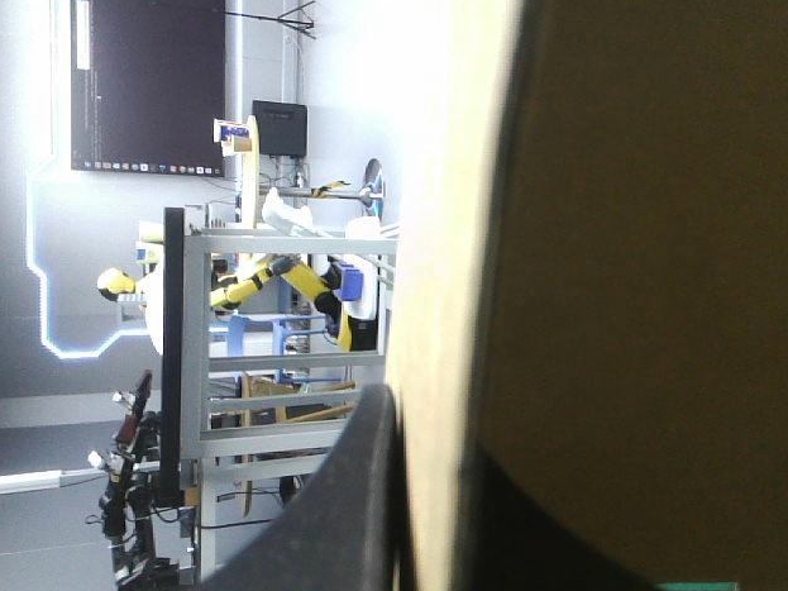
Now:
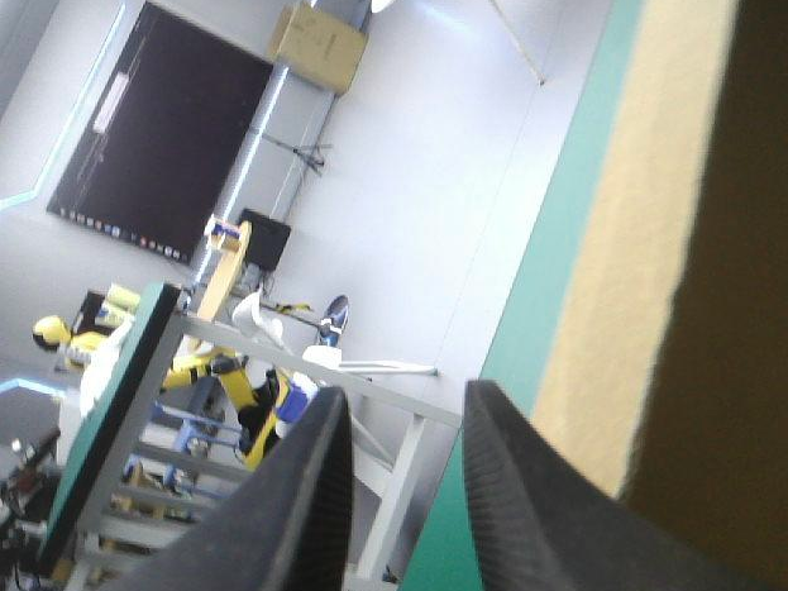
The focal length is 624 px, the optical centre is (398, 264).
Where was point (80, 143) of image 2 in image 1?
[73, 89]
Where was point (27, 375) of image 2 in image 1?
[122, 321]
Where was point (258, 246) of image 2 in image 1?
[279, 135]
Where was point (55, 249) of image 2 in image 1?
[96, 202]
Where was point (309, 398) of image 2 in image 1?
[364, 273]
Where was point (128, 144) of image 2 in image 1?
[117, 75]
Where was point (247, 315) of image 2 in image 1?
[272, 212]
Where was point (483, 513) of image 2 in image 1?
on the gripper
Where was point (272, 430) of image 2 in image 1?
[348, 307]
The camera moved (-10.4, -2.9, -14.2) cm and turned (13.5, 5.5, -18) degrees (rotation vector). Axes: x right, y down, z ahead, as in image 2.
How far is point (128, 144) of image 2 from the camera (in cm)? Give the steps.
In image 1: (117, 75)
Lens distortion: small
Without the rotation = (117, 75) rotated by (-13.5, -5.5, 18) degrees = (111, 136)
Parallax in x = 111 - 128 = -17 px
Pixels from centre = 111 - 398 = -287 px
Depth = (focal length · move right - pixels from centre · move ahead) / parallax = (624 · (-10.4) - (-287) · (-14.2)) / (-17) = (-6489.6 - 4075.4) / (-17) = -10565 / (-17) = 621.5 cm
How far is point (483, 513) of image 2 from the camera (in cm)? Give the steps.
In image 1: it moves with the camera, so can't triangulate
Depth ≈ 9.8 cm
